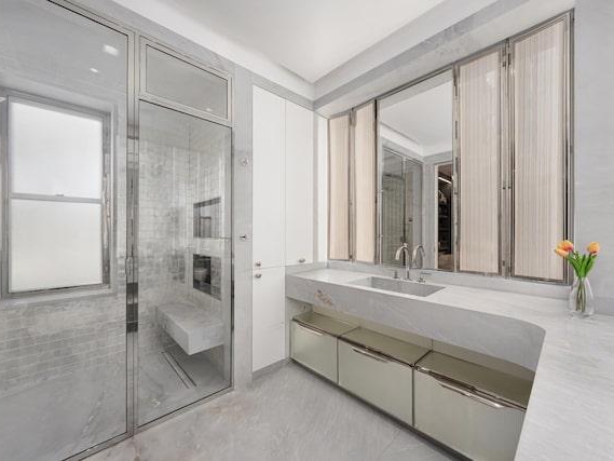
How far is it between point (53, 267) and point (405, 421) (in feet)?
7.44

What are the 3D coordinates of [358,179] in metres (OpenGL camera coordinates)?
(0.51, 0.50, -2.69)

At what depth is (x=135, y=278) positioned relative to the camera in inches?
65.0

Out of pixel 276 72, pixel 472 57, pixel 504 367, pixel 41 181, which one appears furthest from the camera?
pixel 276 72

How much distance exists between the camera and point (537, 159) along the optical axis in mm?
1684

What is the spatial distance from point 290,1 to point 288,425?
109 inches

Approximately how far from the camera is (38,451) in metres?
1.37

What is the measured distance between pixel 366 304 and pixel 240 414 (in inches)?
46.2

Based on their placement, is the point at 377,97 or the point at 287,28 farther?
the point at 377,97

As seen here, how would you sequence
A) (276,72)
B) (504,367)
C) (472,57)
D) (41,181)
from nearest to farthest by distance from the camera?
1. (41,181)
2. (504,367)
3. (472,57)
4. (276,72)

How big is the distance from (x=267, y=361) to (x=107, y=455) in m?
1.17

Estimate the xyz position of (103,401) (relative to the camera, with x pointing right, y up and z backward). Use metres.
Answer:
(-1.23, -1.02, -1.55)

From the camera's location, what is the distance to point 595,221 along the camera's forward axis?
1386mm

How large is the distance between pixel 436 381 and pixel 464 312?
1.65ft

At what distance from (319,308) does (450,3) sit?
257cm

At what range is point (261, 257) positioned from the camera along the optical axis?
2.30 metres

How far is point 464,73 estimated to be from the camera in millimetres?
1959

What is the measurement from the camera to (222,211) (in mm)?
2076

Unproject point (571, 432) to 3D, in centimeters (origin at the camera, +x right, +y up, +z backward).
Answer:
(51, -39, -54)

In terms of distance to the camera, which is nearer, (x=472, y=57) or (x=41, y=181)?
(x=41, y=181)

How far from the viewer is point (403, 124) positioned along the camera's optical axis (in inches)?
91.2

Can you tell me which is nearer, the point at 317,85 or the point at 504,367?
the point at 504,367

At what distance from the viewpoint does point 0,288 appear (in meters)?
1.26
